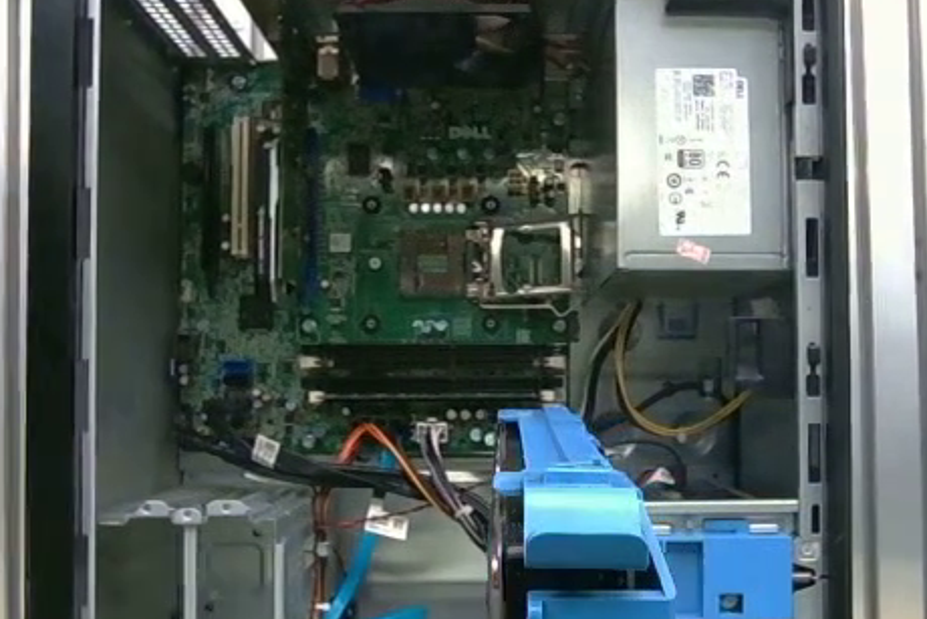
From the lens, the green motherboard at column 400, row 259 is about 502 mm away.
